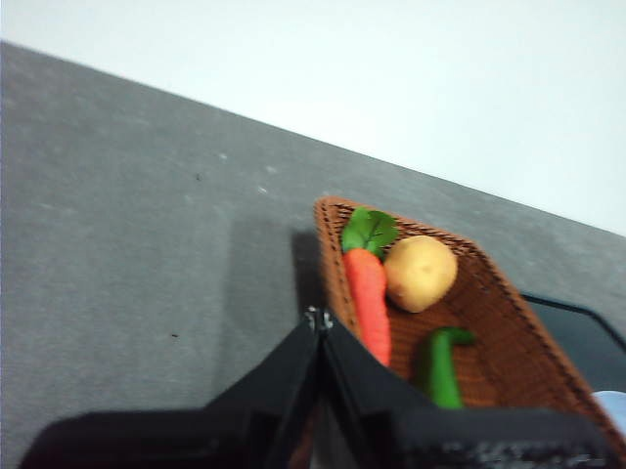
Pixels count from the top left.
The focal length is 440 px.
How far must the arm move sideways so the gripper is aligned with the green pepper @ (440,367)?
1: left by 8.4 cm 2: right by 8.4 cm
2
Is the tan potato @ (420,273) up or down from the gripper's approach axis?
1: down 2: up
1
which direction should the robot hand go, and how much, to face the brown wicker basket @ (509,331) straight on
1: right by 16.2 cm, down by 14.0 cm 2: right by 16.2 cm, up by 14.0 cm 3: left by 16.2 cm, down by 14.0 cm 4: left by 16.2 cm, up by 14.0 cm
1
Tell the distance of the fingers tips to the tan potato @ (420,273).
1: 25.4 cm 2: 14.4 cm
1
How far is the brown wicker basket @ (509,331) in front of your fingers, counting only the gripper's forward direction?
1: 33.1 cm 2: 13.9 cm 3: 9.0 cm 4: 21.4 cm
4
